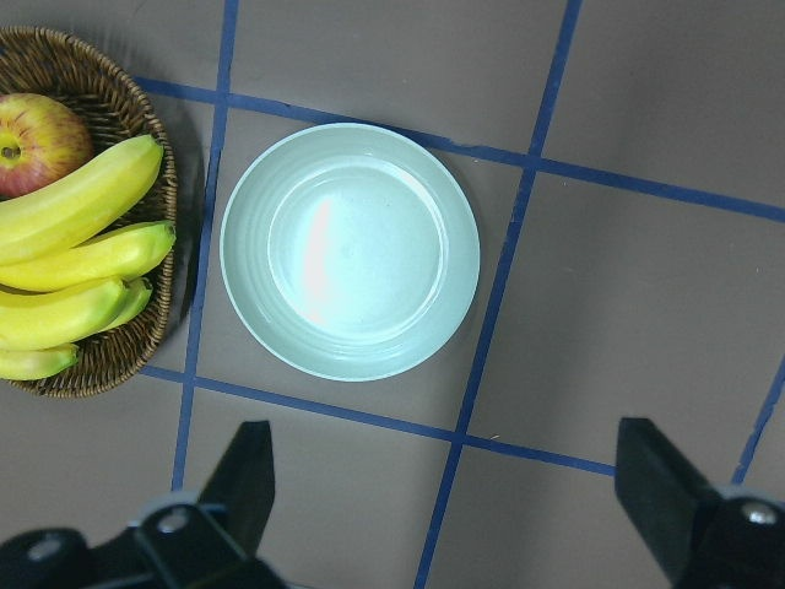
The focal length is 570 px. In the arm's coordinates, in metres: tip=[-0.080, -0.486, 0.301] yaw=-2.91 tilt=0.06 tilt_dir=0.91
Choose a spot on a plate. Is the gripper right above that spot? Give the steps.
Plate: at (350, 250)
Where the gripper would land: (443, 251)
Error right in the image ≈ -0.073 m
Error up in the image ≈ 0.001 m
Image right, in the arm's axes = (cos(yaw), sin(yaw)) = (cos(-2.91), sin(-2.91)) = (-0.973, -0.230)
Image up, in the arm's axes = (-sin(yaw), cos(yaw)) = (0.230, -0.973)
Move = error right * image right + error up * image up = -0.073 * (-0.973, -0.230) + 0.001 * (0.230, -0.973) = (0.071, 0.016) m
Target = tip + move = (-0.080, -0.486) + (0.071, 0.016) = (-0.009, -0.470) m
Length of the move = sqrt(0.071^2 + 0.016^2) = 0.073 m
Lined up (within 0.02 m)? 0.073 >= 0.02, so no
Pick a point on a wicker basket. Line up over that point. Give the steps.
Wicker basket: at (104, 367)
Where the gripper would land: (443, 251)
Error right in the image ≈ -0.274 m
Error up in the image ≈ -0.091 m
Image right, in the arm's axes = (cos(yaw), sin(yaw)) = (cos(-2.91), sin(-2.91)) = (-0.973, -0.230)
Image up, in the arm's axes = (-sin(yaw), cos(yaw)) = (0.230, -0.973)
Move = error right * image right + error up * image up = -0.274 * (-0.973, -0.230) + (-0.091) * (0.230, -0.973) = (0.246, 0.152) m
Target = tip + move = (-0.080, -0.486) + (0.246, 0.152) = (0.166, -0.334) m
Length of the move = sqrt(0.246^2 + 0.152^2) = 0.289 m
Lined up to begin with (within 0.02 m)? 0.289 >= 0.02, so no
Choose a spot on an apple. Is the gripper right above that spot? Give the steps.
Apple: at (36, 142)
Where the gripper would land: (443, 251)
Error right in the image ≈ -0.270 m
Error up in the image ≈ 0.085 m
Image right, in the arm's axes = (cos(yaw), sin(yaw)) = (cos(-2.91), sin(-2.91)) = (-0.973, -0.230)
Image up, in the arm's axes = (-sin(yaw), cos(yaw)) = (0.230, -0.973)
Move = error right * image right + error up * image up = -0.270 * (-0.973, -0.230) + 0.085 * (0.230, -0.973) = (0.282, -0.021) m
Target = tip + move = (-0.080, -0.486) + (0.282, -0.021) = (0.202, -0.507) m
Length of the move = sqrt(0.282^2 + (-0.021)^2) = 0.283 m
Lined up (within 0.02 m)? 0.283 >= 0.02, so no
